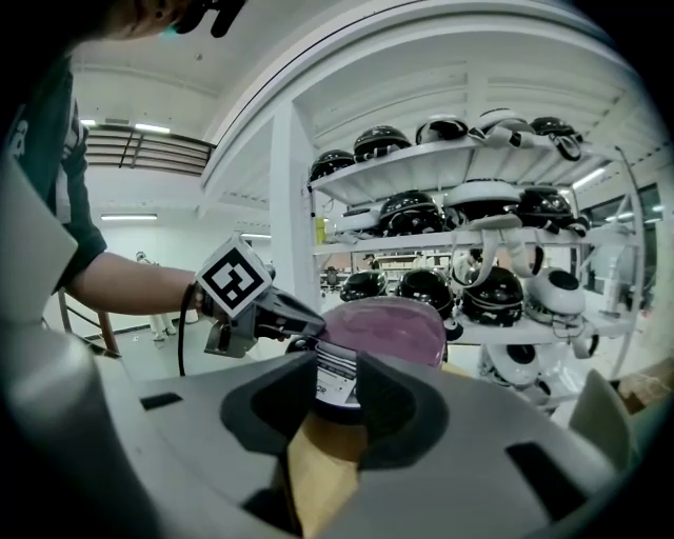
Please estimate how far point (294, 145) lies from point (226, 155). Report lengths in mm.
about 1451 millimetres
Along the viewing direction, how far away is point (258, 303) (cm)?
about 17.3 centimetres
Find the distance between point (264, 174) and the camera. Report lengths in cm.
about 223.3 centimetres
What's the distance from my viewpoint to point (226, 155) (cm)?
about 153.5 centimetres
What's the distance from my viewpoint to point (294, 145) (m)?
about 0.905 metres
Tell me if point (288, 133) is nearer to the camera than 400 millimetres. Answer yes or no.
no
